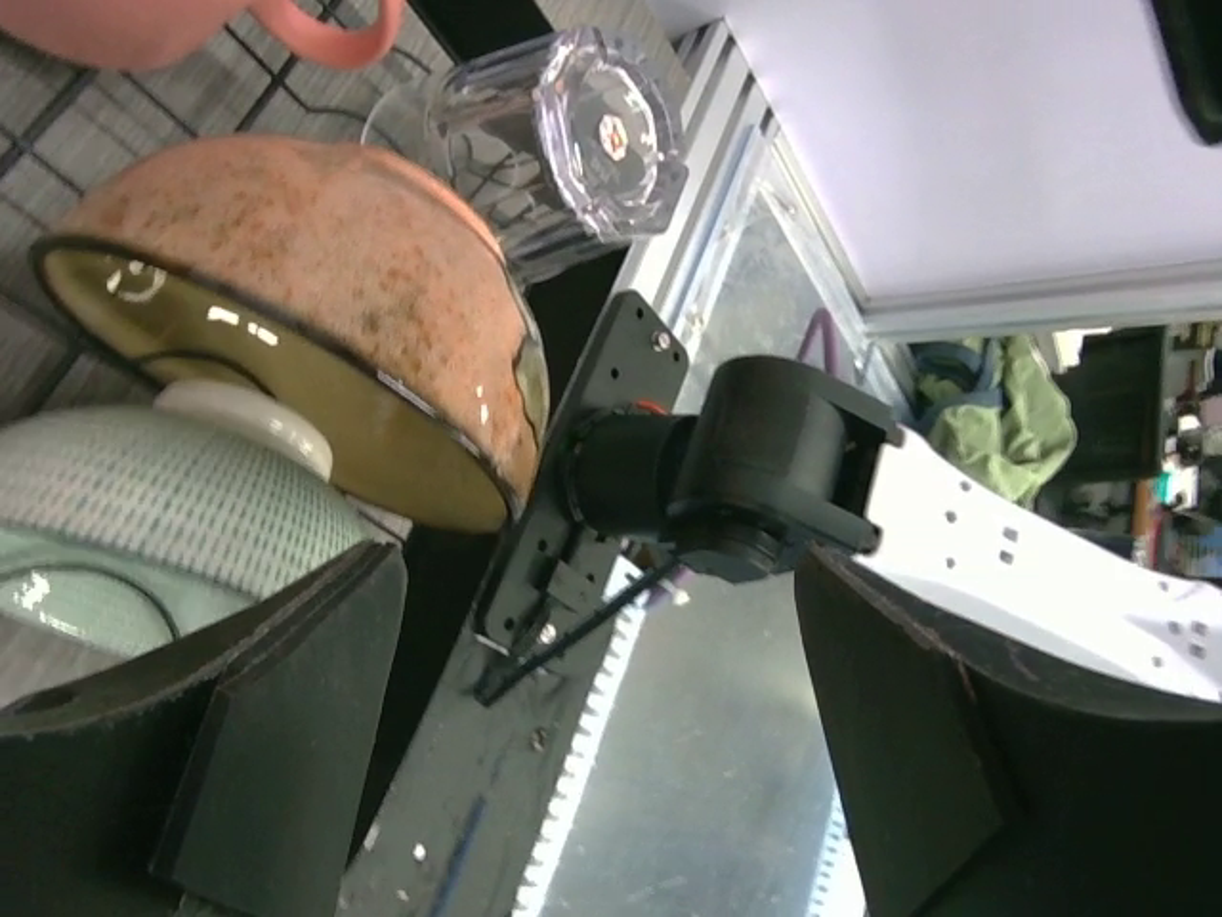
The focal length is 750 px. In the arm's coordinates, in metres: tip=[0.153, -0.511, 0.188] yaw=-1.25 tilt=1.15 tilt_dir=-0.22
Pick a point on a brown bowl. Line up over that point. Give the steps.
Brown bowl: pixel (306, 287)
Where the gripper would land: (235, 522)
Gap right in the picture ≈ -0.041 m (as if seen from straight overhead; perspective puts the point's pixel right of the landing spot)
Gap up in the picture ≈ 0.052 m
Picture right, in the arm's axes = (cos(yaw), sin(yaw)) = (cos(-1.25), sin(-1.25)) = (0.315, -0.949)
Picture up, in the arm's axes = (-sin(yaw), cos(yaw)) = (0.949, 0.315)
Move = gap right × picture right + gap up × picture up = -0.041 × (0.315, -0.949) + 0.052 × (0.949, 0.315) = (0.036, 0.055) m
New position = tip + move = (0.153, -0.511) + (0.036, 0.055) = (0.189, -0.456) m
Distance to move = √(0.036² + 0.055²) = 0.066 m
Lined up already (within 0.02 m)? 0.066 ≥ 0.02, so no
